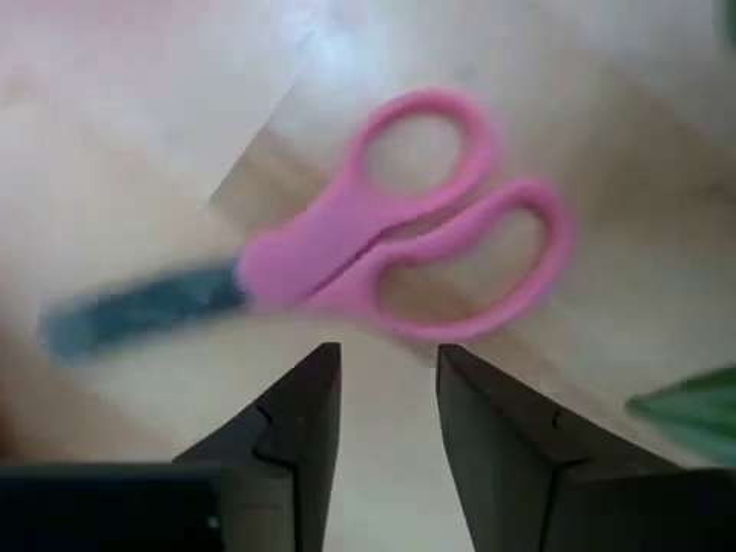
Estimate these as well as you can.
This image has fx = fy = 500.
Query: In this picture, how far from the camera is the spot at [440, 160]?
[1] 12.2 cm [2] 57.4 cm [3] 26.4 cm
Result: [1]
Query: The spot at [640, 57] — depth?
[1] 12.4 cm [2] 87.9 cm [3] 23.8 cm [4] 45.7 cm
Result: [1]
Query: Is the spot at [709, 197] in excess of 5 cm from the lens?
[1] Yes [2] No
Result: [1]
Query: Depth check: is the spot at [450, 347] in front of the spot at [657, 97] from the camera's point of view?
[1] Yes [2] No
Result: [1]
